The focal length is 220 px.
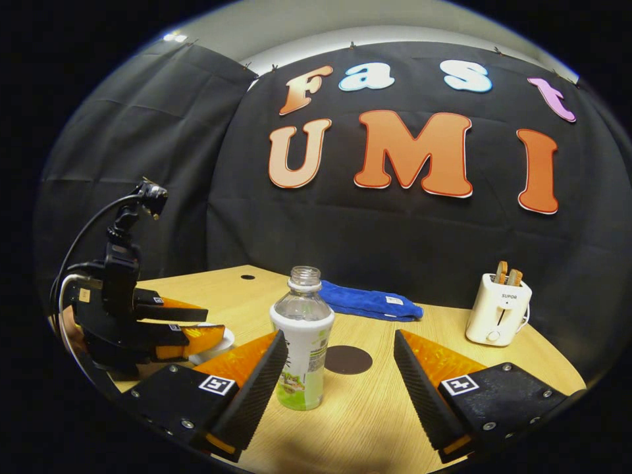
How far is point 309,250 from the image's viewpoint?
2.343 ft

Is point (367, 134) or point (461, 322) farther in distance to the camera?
point (367, 134)

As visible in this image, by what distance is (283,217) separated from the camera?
2.494 ft

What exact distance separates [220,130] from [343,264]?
1.010 m

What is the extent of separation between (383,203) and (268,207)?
0.440m

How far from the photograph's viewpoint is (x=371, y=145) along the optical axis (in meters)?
0.572

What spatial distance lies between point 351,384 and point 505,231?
1.788 feet

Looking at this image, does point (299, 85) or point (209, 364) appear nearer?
point (209, 364)

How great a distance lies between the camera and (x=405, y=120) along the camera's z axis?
51.0 cm

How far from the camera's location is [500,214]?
39.1cm

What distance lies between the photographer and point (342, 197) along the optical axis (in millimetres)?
639

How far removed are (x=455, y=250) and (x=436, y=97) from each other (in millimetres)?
562

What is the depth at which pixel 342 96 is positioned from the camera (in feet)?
2.054

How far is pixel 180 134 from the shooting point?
72.6 centimetres

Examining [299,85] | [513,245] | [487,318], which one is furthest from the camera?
[299,85]

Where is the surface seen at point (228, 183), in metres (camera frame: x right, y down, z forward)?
(-0.427, -0.291, 0.921)

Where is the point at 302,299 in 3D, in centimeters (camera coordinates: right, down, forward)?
(-1.2, 5.7, 16.3)
